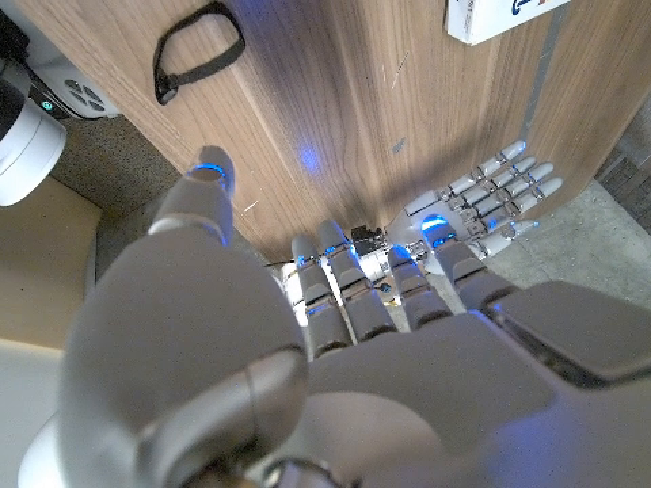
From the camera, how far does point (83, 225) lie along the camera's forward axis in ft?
3.92

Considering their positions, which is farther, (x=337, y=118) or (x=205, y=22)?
(x=337, y=118)

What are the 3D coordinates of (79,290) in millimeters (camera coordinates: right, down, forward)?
(-951, 167, 1088)

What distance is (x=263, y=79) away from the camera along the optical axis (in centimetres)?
30.5

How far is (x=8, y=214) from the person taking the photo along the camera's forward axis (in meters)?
0.93

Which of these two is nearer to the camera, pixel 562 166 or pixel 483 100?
pixel 483 100

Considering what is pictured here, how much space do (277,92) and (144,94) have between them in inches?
4.99

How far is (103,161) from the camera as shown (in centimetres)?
114.2

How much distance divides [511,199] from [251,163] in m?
0.34

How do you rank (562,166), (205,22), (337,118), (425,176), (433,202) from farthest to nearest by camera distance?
(562,166)
(425,176)
(433,202)
(337,118)
(205,22)

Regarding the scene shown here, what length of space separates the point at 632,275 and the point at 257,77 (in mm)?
891

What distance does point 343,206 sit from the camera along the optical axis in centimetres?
50.2

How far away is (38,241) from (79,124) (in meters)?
0.41

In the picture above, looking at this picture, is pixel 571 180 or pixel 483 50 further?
pixel 571 180

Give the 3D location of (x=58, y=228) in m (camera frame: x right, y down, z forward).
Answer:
(-1.025, -0.054, 1.087)

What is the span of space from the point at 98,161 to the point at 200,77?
1.18m

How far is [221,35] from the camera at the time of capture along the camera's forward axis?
0.26m

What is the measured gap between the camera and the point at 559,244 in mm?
796

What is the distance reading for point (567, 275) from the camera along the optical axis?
759 millimetres

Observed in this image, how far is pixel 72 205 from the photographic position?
1.18m

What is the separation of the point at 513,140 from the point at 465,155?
92 mm

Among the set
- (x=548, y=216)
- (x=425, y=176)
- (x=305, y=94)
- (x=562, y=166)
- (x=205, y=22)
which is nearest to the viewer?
(x=205, y=22)

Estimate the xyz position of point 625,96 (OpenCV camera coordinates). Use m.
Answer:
(0.521, -0.234, 0.577)
